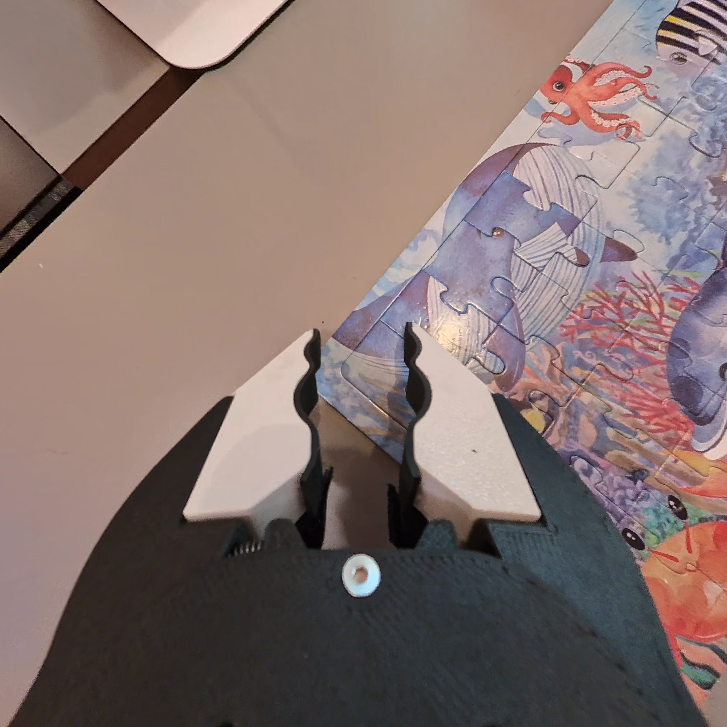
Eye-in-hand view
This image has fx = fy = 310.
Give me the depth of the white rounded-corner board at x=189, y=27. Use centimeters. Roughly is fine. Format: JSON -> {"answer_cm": 18}
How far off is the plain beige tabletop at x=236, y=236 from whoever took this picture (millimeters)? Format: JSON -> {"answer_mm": 168}
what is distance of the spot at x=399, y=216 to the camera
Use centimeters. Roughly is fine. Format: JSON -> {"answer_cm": 16}
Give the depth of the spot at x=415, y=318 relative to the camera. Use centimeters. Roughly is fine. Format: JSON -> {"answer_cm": 15}
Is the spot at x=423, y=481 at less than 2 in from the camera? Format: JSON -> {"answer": false}
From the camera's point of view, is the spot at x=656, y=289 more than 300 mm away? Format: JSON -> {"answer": false}
